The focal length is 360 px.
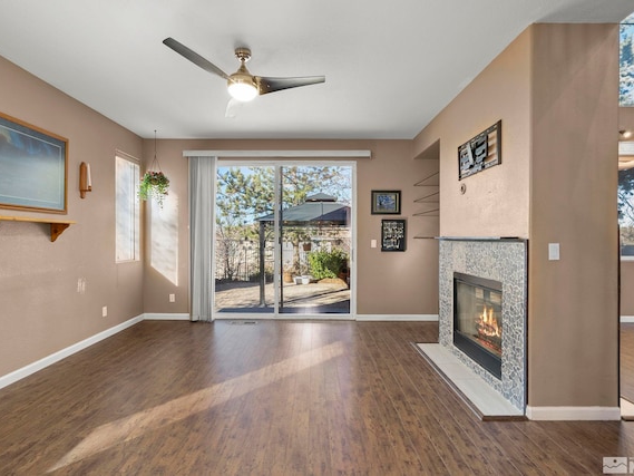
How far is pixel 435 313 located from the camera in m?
5.49

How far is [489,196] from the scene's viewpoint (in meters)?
3.08

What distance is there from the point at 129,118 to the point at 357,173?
3.17 m

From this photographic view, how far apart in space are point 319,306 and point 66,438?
3702mm

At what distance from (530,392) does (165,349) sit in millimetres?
3545

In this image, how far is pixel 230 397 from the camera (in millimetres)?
2836

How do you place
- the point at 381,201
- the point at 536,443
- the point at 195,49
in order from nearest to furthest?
1. the point at 536,443
2. the point at 195,49
3. the point at 381,201

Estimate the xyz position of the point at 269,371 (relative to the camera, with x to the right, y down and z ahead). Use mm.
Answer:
(-452, 1259, 3381)

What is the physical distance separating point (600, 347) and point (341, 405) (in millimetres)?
1863

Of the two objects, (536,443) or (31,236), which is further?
(31,236)

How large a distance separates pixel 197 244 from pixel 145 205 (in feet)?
3.32

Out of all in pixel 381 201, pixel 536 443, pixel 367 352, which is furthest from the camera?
pixel 381 201

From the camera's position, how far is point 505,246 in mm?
2791

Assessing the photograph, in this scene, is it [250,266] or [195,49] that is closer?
[195,49]

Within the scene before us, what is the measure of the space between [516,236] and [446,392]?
1373 mm

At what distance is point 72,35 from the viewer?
2615mm

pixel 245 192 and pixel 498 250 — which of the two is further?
pixel 245 192

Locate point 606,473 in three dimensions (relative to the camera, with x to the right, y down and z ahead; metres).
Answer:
(1.56, 1.26, 1.94)

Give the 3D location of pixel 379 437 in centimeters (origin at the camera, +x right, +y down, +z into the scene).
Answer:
(40, 126, 228)

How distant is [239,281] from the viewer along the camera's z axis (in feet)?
18.3

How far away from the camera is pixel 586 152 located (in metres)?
2.53

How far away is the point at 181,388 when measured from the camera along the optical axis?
3.00 metres

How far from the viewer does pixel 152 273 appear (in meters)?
5.44
